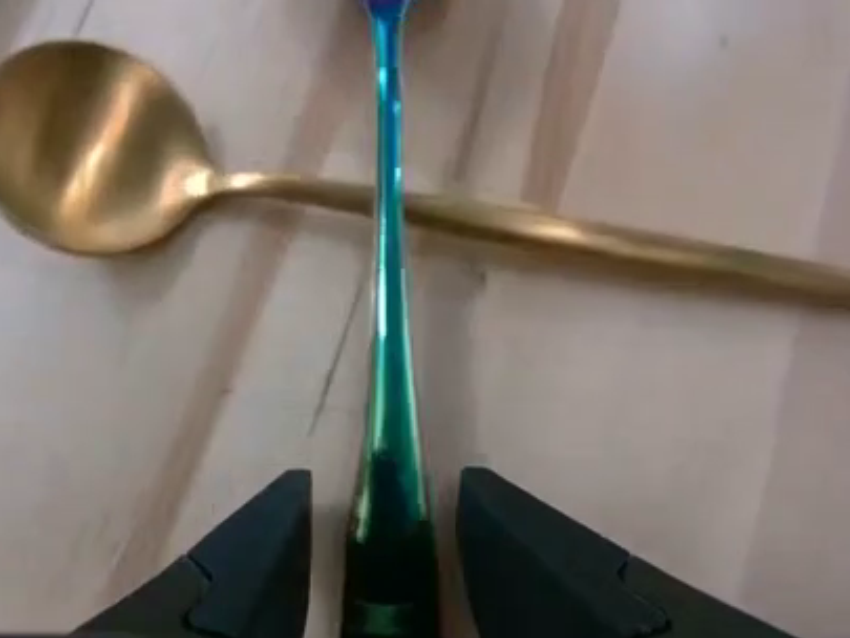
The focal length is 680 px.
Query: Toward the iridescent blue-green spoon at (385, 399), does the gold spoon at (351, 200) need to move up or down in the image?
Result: down
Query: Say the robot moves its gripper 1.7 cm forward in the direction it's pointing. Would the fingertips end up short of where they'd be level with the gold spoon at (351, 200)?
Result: Yep.
